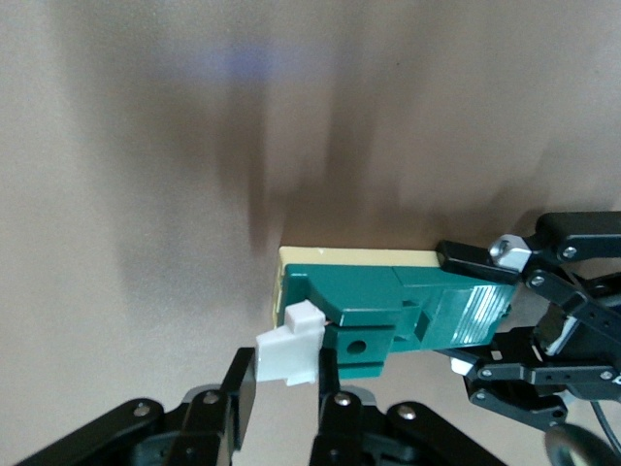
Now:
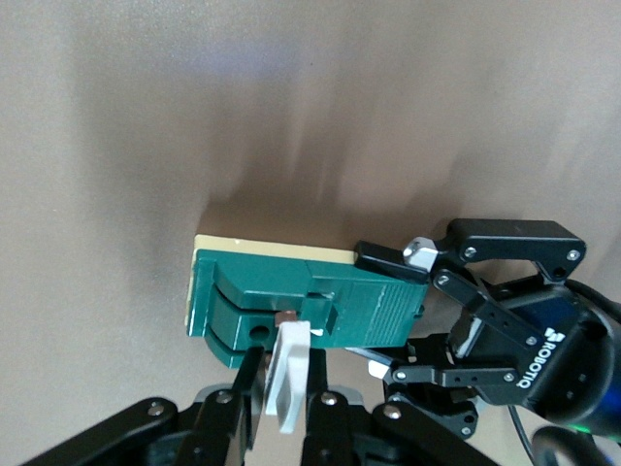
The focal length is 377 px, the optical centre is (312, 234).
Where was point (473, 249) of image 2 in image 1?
[573, 250]
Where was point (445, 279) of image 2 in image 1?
[540, 280]
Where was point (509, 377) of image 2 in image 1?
[607, 375]
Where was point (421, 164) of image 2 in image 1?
[509, 157]
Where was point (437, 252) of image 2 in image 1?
[530, 252]
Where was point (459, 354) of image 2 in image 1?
[549, 352]
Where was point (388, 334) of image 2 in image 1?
[475, 334]
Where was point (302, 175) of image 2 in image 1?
[385, 179]
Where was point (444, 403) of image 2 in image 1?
[529, 397]
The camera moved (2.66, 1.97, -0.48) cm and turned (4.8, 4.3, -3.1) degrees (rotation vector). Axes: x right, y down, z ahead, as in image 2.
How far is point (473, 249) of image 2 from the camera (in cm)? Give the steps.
Match in image 1: (573, 250)
Lens distortion: small
With the camera's turn undone = (573, 250) rotated by (-4.8, -4.3, 3.1) degrees = (533, 293)
Parallax in x = 533 - 473 = 60 px
Pixels from centre = 533 - 312 = 221 px
Depth = (focal length * move right - pixels from centre * move ahead) / parallax = (377 * 2.66 - 221 * (-0.48)) / 60 = (1002.82 - (-106.08)) / 60 = 1108.9 / 60 = 18.5 cm
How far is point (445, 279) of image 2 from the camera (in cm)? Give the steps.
Match in image 1: (540, 280)
Lens distortion: small
With the camera's turn undone = (540, 280) rotated by (-4.8, -4.3, 3.1) degrees = (502, 321)
Parallax in x = 502 - 445 = 57 px
Pixels from centre = 502 - 312 = 190 px
Depth = (focal length * move right - pixels from centre * move ahead) / parallax = (377 * 2.66 - 190 * (-0.48)) / 57 = (1002.82 - (-91.2)) / 57 = 1094.02 / 57 = 19.2 cm
